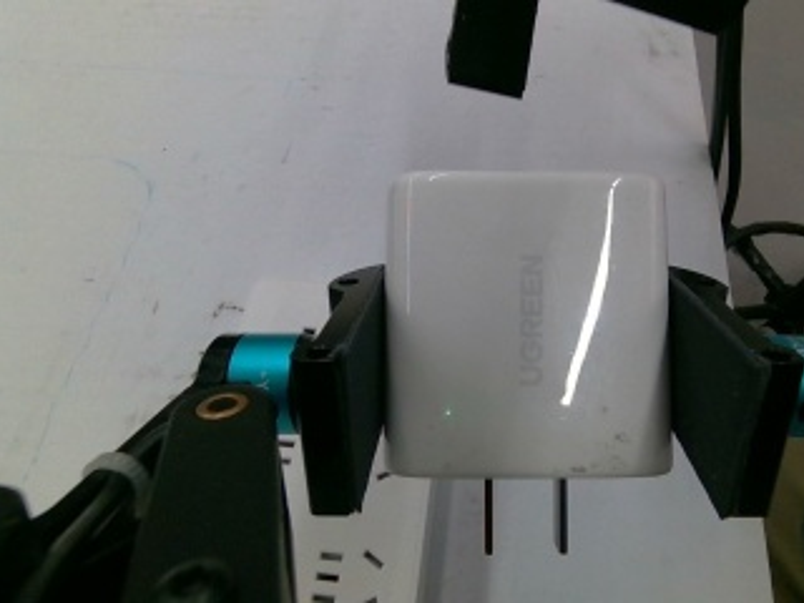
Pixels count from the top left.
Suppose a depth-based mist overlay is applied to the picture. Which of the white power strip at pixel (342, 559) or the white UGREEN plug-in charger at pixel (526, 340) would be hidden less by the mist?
the white UGREEN plug-in charger
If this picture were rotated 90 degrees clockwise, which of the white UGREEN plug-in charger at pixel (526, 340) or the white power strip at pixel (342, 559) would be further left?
the white power strip
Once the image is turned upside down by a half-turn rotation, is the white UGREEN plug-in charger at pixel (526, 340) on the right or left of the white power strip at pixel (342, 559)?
left
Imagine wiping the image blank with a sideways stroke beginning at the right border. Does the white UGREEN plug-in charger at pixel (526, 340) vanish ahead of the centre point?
yes
